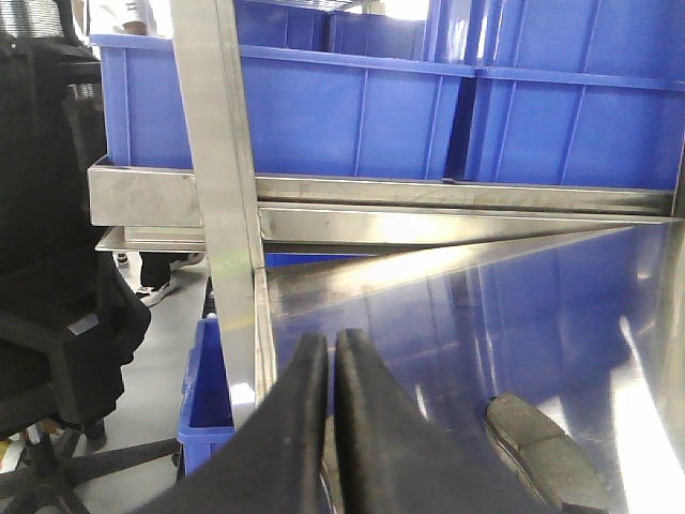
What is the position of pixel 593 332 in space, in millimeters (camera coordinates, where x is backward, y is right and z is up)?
(-441, 218, -80)

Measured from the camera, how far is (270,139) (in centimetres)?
68.3

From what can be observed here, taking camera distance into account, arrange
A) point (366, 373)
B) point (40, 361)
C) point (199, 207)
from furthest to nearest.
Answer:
point (40, 361), point (199, 207), point (366, 373)

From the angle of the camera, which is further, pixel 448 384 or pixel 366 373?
pixel 448 384

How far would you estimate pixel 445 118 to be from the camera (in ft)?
2.271

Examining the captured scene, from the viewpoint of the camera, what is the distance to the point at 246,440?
0.247 feet

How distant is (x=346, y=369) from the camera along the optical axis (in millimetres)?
102

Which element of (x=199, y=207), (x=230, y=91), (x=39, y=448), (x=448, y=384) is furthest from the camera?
(x=39, y=448)

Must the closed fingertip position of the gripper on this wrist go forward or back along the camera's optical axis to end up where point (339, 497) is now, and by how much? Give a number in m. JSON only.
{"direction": "forward", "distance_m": 0.173}

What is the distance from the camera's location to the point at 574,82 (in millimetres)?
688

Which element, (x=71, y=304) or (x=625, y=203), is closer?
(x=625, y=203)

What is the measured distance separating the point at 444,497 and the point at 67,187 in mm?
1068

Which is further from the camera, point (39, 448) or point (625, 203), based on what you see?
point (39, 448)

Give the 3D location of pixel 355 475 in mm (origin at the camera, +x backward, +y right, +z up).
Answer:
(-93, 5, -42)

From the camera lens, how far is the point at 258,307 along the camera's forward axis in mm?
537

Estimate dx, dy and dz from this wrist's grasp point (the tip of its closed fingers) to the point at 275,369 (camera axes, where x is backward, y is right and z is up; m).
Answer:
(-0.313, -0.044, -0.079)

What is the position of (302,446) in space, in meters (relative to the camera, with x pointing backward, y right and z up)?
(-0.074, -0.004, -0.029)

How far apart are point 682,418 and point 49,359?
0.941 m

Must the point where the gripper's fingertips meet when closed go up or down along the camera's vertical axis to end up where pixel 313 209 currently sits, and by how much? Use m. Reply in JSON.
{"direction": "up", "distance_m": 0.062}

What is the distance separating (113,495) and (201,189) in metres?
1.143

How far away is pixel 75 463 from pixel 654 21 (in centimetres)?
143.5

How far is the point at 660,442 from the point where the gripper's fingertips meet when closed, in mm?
302

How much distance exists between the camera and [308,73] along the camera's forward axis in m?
0.660

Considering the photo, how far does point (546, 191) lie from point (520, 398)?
1.295 feet

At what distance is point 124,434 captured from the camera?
5.193 feet

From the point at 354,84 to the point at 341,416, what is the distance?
61.0 centimetres

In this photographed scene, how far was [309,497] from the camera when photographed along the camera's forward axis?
6.1 cm
